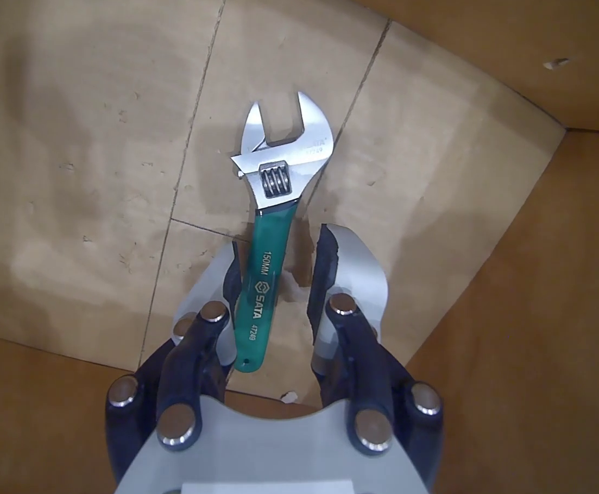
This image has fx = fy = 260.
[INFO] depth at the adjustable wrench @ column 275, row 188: 11.7 cm
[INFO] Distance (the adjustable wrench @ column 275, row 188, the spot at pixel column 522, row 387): 14.5 cm
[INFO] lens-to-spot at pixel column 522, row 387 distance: 11.7 cm
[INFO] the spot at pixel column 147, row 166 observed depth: 11.1 cm
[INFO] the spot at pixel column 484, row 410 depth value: 12.9 cm
